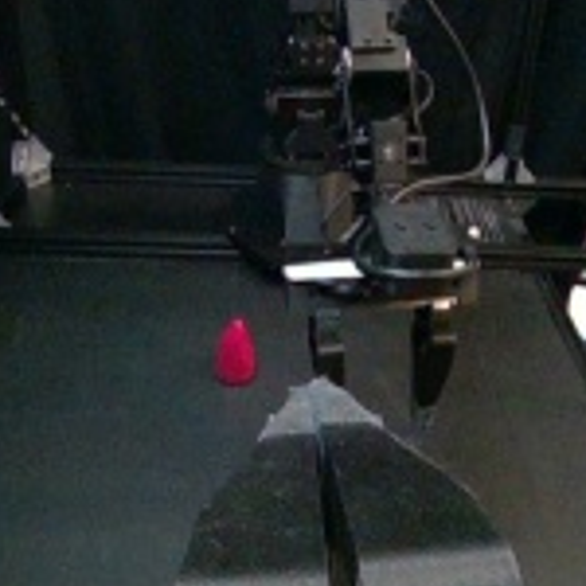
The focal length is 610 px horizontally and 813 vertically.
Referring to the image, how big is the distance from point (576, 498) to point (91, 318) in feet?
1.941

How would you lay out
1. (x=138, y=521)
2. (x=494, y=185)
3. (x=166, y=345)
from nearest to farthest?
(x=138, y=521), (x=166, y=345), (x=494, y=185)

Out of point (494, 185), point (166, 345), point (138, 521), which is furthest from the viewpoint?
point (494, 185)

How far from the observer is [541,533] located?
22.19 inches

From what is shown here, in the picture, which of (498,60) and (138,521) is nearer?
(138,521)

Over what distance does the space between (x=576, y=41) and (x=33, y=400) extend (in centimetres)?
95.4

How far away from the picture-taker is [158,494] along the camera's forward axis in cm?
59.4

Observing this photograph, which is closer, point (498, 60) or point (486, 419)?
point (486, 419)

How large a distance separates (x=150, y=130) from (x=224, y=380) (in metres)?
0.514

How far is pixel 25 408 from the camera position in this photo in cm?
68.3

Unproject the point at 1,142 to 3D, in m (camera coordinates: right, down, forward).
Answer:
(-0.488, -0.189, 1.018)

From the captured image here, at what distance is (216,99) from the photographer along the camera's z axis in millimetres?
1081

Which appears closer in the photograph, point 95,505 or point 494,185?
point 95,505

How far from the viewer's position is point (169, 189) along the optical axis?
104.0 cm

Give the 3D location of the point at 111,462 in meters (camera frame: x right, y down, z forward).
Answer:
(-0.185, 0.130, 0.623)

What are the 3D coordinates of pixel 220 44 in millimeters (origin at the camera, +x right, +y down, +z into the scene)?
(-124, -319, 1045)

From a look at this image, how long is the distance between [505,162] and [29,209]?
0.835 m

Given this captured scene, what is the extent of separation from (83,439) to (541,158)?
880 mm

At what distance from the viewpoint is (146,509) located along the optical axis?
582mm

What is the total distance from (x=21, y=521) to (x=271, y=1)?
0.703 metres

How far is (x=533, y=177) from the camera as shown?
1.113m

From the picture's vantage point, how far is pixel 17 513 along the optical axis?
0.581 meters

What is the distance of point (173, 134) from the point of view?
111.0cm
